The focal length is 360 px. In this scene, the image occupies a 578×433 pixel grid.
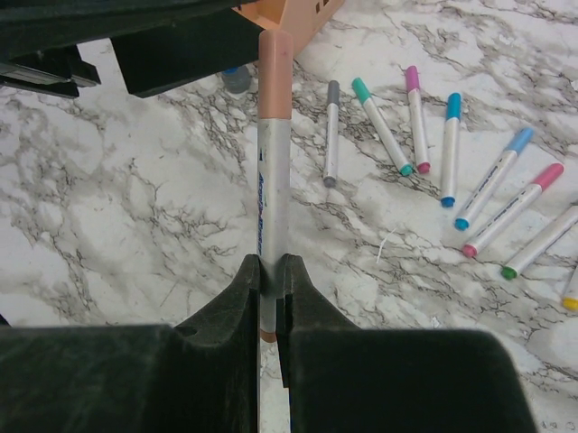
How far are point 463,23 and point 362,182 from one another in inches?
8.84

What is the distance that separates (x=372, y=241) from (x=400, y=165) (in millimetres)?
80

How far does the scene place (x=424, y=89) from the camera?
1.251 feet

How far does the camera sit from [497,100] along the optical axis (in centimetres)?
36.4

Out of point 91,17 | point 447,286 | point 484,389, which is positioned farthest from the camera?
point 447,286

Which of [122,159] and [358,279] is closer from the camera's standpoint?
[358,279]

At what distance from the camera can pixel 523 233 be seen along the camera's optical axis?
1.058ft

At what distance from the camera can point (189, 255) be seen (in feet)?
1.206

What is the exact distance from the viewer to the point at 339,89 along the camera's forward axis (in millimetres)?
397

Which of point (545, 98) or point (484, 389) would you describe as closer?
point (484, 389)

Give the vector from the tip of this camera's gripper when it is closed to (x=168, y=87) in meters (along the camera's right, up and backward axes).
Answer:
(-0.057, 0.086, -0.035)

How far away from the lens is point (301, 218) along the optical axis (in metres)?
0.360

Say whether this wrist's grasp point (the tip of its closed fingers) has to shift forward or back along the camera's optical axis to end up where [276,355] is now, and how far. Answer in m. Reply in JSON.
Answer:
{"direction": "back", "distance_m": 0.105}

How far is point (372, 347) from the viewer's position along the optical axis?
33 mm

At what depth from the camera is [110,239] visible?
0.387 metres

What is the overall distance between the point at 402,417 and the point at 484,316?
32.8 cm

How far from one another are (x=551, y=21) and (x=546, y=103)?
10.4 centimetres

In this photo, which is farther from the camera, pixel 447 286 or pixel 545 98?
pixel 545 98

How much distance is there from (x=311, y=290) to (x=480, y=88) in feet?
1.204

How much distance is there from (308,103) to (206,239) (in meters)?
0.188

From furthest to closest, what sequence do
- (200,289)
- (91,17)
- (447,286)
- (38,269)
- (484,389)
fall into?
(38,269) > (200,289) > (447,286) > (91,17) > (484,389)

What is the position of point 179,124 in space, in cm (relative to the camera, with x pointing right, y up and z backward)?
(-13.1, 11.1, -41.8)

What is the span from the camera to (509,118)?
0.356 metres

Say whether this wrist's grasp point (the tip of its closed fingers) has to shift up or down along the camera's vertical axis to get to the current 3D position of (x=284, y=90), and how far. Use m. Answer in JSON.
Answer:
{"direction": "up", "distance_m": 0.064}

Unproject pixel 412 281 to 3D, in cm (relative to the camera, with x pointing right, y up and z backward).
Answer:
(11.1, -5.8, -32.5)

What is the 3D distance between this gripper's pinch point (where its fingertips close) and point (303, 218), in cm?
21.2

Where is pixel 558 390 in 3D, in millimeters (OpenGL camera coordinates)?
(216, -139, -283)
